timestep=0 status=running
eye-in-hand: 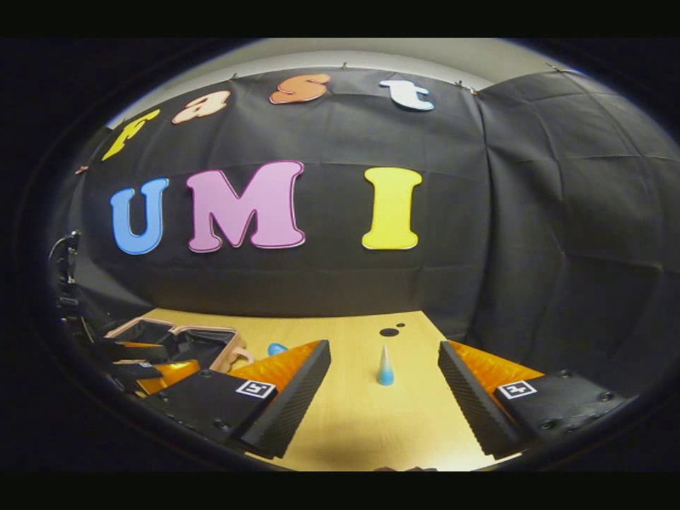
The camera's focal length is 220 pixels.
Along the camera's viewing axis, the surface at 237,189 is 52.8cm out.
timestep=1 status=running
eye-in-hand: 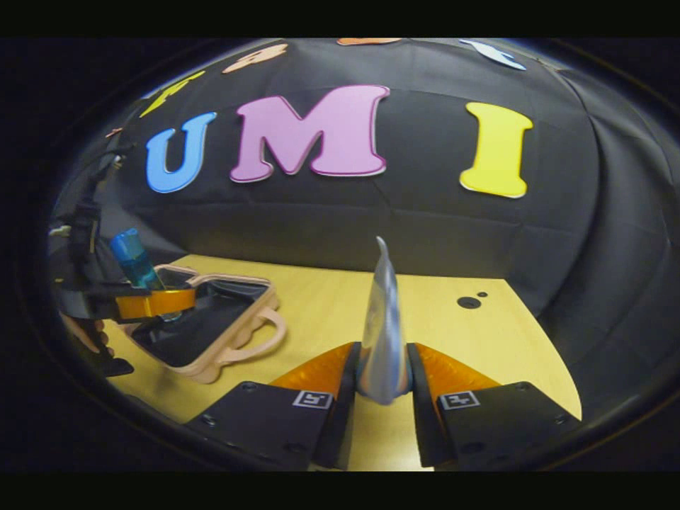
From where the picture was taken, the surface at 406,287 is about 46.9cm away.
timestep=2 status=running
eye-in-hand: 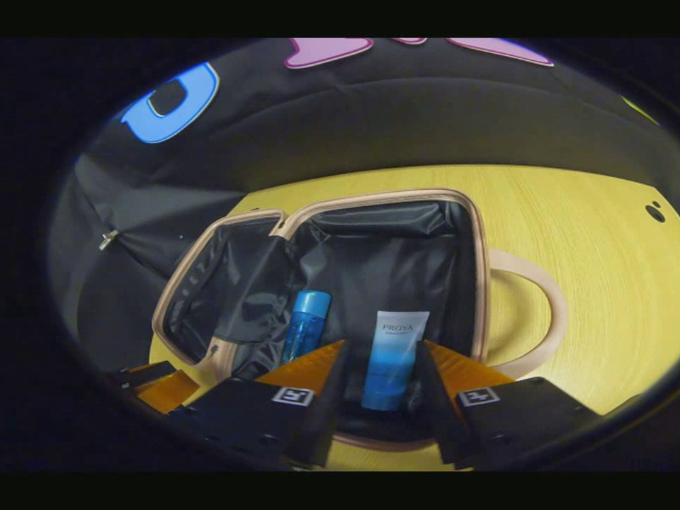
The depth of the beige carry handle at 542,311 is 12.6cm.
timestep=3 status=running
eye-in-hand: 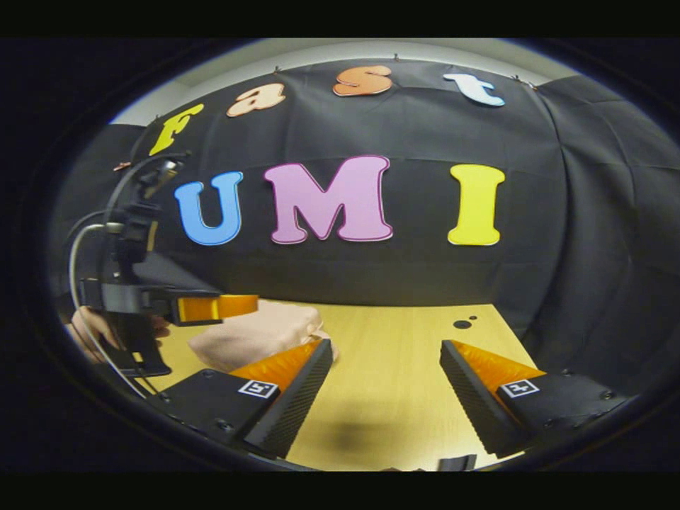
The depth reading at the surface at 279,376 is 9.1cm.
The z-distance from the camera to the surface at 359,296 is 70.4cm.
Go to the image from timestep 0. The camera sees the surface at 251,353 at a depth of 42.9cm.
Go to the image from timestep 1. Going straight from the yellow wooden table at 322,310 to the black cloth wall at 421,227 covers 29.6cm.
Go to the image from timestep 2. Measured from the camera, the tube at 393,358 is 15.4cm away.
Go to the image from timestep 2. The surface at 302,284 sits 26.2cm from the camera.
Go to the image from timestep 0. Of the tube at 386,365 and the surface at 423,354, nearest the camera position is the tube at 386,365.
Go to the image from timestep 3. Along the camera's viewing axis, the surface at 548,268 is 48.1cm out.
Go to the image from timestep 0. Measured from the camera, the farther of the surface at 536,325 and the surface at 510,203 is the surface at 510,203.
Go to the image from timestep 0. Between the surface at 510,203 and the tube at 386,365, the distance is 67.0cm.
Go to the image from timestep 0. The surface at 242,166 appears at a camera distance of 51.0cm.
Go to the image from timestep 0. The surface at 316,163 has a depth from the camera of 52.5cm.
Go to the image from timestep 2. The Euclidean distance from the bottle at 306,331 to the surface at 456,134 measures 39.0cm.
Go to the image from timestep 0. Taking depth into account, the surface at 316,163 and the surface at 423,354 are 60.8cm apart.
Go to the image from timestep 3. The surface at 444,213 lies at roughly 53.1cm from the camera.
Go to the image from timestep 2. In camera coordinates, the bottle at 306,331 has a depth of 20.5cm.
